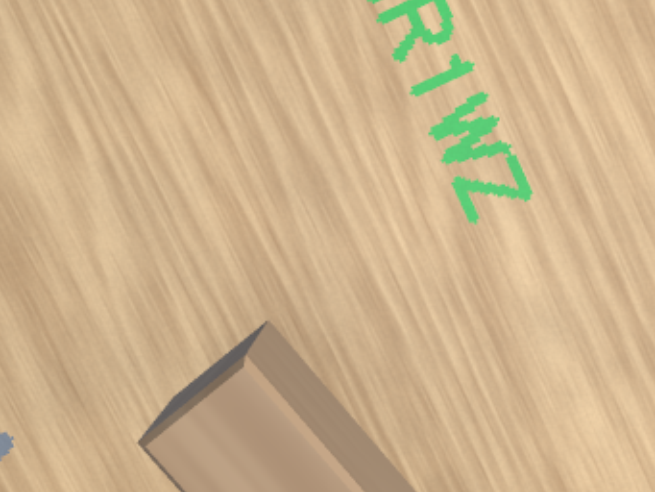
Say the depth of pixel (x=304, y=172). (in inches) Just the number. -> 7.3
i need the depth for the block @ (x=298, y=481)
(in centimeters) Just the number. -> 16.7
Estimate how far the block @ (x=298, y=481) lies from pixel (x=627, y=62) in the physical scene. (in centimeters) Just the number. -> 9.5
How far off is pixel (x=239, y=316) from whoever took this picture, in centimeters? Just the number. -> 19.1
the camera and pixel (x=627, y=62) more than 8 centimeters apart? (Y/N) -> Y
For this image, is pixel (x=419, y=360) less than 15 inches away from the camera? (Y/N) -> Y
